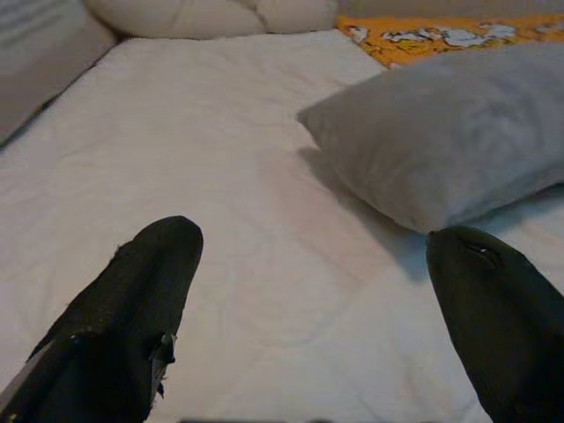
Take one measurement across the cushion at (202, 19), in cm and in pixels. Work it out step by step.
True size ≈ 67.4 cm
Opposite edges: (103, 19), (334, 19)
Size in the image = 334 - 103 = 231 px
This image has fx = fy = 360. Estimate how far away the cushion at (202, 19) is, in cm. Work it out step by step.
Depth = focal length × true size / size in the image = 360 × 67.4 / 231 = 105.0 cm
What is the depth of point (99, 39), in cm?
91.2
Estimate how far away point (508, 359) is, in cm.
6.8
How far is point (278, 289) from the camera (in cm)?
33.6
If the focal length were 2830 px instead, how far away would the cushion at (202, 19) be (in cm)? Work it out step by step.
Depth = focal length × true size / size in the image = 2830 × 67.4 / 231 = 825.7 cm
